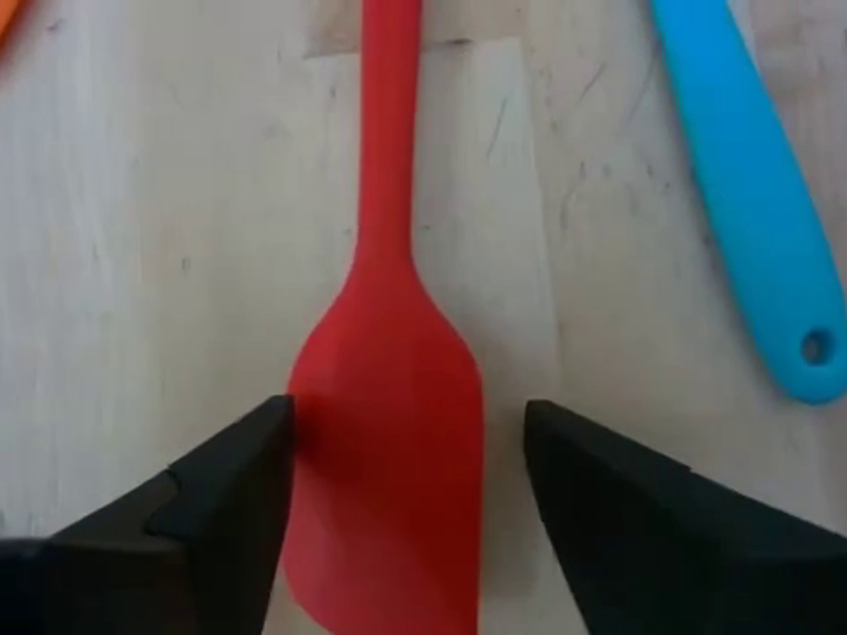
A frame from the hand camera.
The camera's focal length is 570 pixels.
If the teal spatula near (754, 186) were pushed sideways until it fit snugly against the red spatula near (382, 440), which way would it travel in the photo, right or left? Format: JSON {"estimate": "left"}
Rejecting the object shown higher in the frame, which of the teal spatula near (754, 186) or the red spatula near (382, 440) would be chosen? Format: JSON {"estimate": "the red spatula"}
